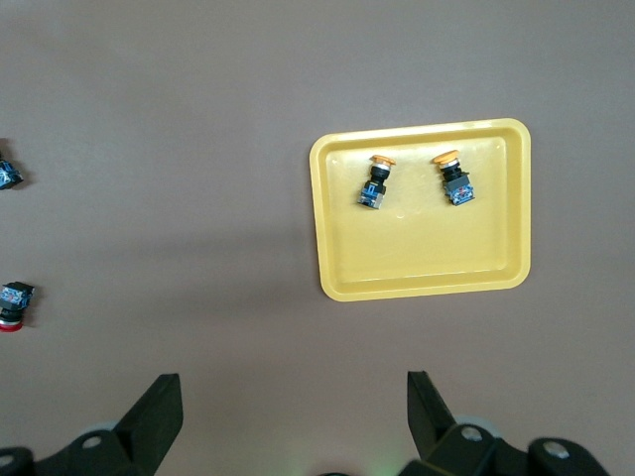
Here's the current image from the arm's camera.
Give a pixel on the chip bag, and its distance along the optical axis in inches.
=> No chip bag in this image.
